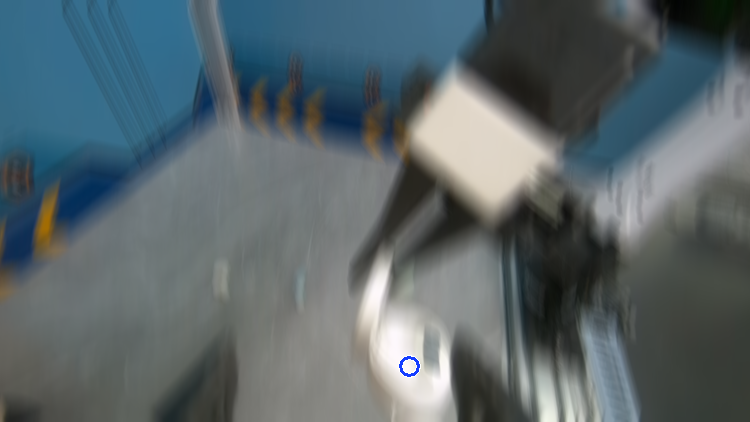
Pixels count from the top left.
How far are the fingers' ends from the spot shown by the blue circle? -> approx. 6.1 cm
